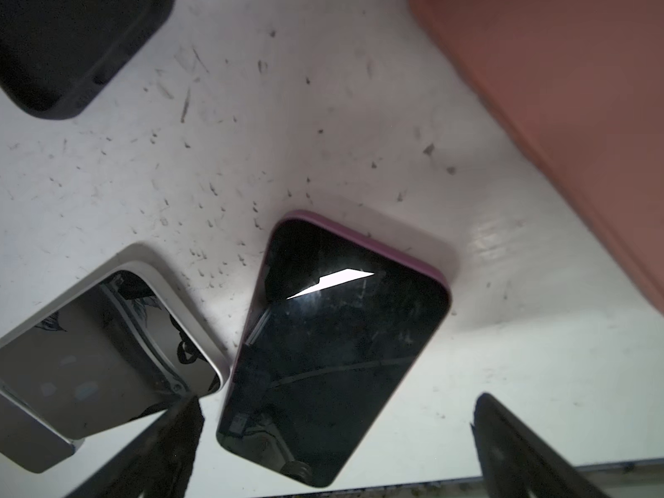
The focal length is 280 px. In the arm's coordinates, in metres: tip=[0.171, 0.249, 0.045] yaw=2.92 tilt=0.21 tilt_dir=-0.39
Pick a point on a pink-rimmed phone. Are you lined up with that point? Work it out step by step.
Pink-rimmed phone: at (342, 331)
Spot straight below the gripper: (348, 346)
Gap right in the image ≈ -0.003 m
Gap up in the image ≈ 0.006 m
Image right, in the arm's axes = (cos(yaw), sin(yaw)) = (cos(2.92), sin(2.92)) = (-0.976, 0.220)
Image up, in the arm's axes = (-sin(yaw), cos(yaw)) = (-0.220, -0.976)
Move = gap right * image right + gap up * image up = -0.003 * (-0.976, 0.220) + 0.006 * (-0.220, -0.976) = (0.002, -0.007) m
Target = tip + move = (0.171, 0.249) + (0.002, -0.007) = (0.173, 0.242) m
Length of the move = sqrt(0.002^2 + (-0.007)^2) = 0.007 m
Lined up (within 0.02 m)? 0.007 < 0.02, so yes
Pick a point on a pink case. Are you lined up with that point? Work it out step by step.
Pink case: at (588, 130)
Spot straight below the gripper: (348, 346)
Gap right in the image ≈ 0.069 m
Gap up in the image ≈ 0.080 m
Image right, in the arm's axes = (cos(yaw), sin(yaw)) = (cos(2.92), sin(2.92)) = (-0.976, 0.220)
Image up, in the arm's axes = (-sin(yaw), cos(yaw)) = (-0.220, -0.976)
Move = gap right * image right + gap up * image up = 0.069 * (-0.976, 0.220) + 0.080 * (-0.220, -0.976) = (-0.085, -0.063) m
Target = tip + move = (0.171, 0.249) + (-0.085, -0.063) = (0.086, 0.186) m
Length of the move = sqrt((-0.085)^2 + (-0.063)^2) = 0.106 m
Lined up (within 0.02 m)? 0.106 >= 0.02, so no
